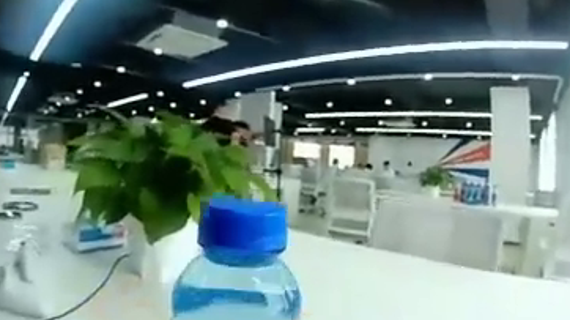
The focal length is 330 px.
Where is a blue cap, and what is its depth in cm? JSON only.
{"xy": [232, 223], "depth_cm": 13.3}
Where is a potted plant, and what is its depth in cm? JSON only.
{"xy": [148, 172], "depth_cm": 52.5}
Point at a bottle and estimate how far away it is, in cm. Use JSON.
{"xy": [236, 297], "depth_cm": 13.0}
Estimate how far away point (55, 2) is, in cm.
298.1
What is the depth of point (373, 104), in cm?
478.5
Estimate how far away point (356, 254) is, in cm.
89.8
